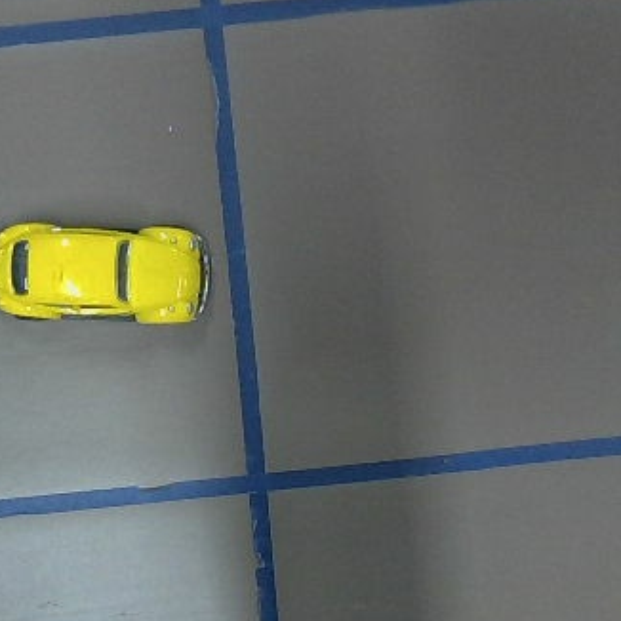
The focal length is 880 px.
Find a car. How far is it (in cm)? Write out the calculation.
Position in the image: (44, 271)
Opposite edges: (94, 317), (97, 230)
Apparent size = sqrt((97 - 94)**2 + (317 - 230)**2) = 87 px
True size ~ 4.3 cm
Distance = focal length * true size / apparent size = 880 * 4.3 / 87 = 43.5 cm
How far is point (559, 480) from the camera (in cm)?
47.6
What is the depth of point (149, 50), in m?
0.445
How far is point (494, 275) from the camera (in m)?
0.462
